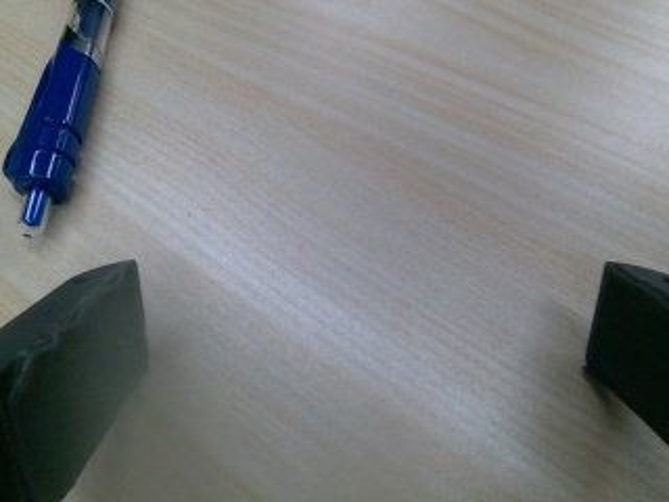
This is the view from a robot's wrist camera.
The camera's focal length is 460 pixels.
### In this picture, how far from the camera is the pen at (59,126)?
115 millimetres

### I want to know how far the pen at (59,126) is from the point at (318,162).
67 millimetres

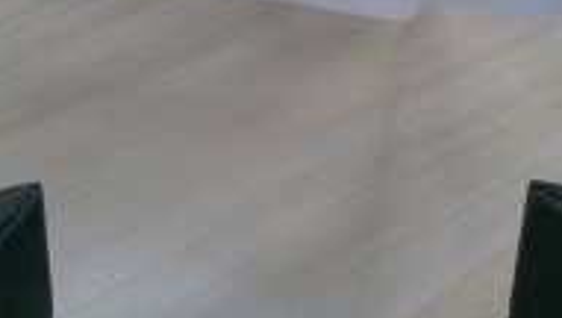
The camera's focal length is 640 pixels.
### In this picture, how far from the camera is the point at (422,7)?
193 millimetres

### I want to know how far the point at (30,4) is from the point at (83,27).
16 millimetres

